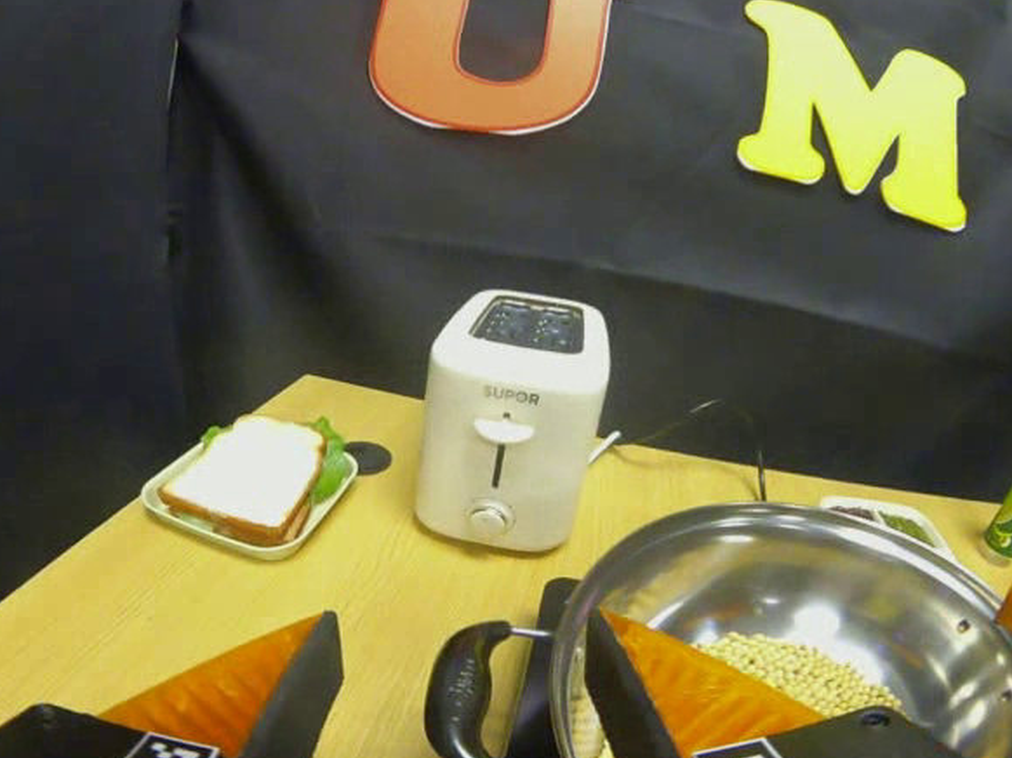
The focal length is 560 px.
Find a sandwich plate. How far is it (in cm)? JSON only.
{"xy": [183, 522], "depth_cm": 33.0}
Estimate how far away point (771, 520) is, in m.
0.252
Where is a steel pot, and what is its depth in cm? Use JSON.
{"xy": [778, 569], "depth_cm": 25.2}
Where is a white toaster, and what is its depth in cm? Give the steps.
Location: (524, 352)
Edges: (425, 405), (596, 434)
Span in pixels = √((596 - 425)² + (434 - 405)²) = 173 px
Actual span ≈ 11.2 cm
Distance from the camera = focal length · actual span / span in pixels = 560 · 11.2 / 173 = 36.3 cm
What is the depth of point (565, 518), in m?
0.383
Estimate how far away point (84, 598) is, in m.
0.255
